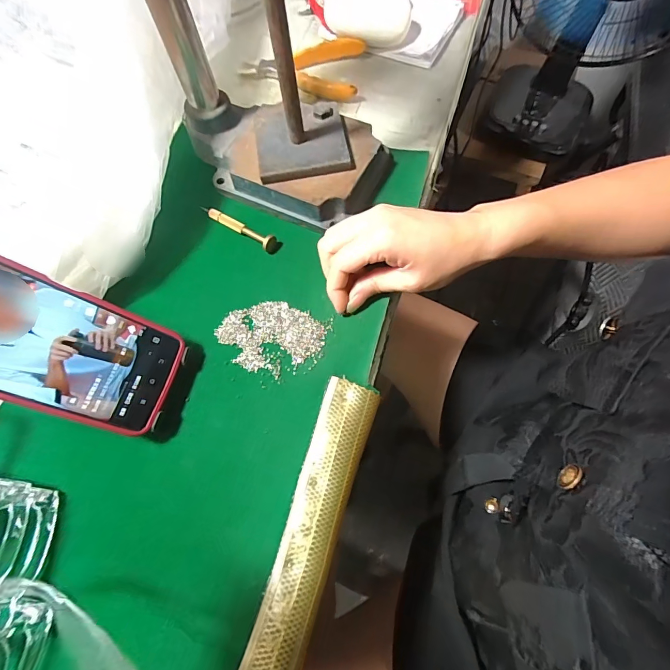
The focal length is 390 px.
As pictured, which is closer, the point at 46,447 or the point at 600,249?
the point at 46,447

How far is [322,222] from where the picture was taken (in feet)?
1.137

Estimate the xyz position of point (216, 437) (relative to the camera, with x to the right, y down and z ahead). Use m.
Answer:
(-0.089, 0.077, 0.290)

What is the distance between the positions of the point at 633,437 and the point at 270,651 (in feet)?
0.769

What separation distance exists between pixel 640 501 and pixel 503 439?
238mm

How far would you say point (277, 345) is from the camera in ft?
1.030

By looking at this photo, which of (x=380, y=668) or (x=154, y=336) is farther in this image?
(x=380, y=668)

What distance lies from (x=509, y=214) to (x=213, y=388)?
10.48 inches

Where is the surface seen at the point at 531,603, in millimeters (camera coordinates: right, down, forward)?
(98, 134, 192)

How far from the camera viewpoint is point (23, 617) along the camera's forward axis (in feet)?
0.778

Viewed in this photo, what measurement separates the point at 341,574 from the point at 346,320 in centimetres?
90.3

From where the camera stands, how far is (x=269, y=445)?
28.6 cm

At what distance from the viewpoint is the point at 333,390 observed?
0.296 m

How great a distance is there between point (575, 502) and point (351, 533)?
0.844 metres

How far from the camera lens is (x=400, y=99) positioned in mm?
421

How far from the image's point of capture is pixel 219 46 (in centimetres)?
44.1

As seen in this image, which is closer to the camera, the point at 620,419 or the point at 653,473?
the point at 653,473

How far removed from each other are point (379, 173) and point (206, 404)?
0.867 feet

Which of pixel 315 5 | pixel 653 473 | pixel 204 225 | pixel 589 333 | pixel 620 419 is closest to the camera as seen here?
pixel 653 473

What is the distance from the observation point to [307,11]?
48.7cm

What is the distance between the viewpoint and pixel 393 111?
416 mm

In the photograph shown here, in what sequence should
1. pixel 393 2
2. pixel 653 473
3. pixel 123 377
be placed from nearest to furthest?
pixel 653 473
pixel 123 377
pixel 393 2

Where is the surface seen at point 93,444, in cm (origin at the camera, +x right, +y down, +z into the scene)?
(-18.3, 8.3, 29.2)
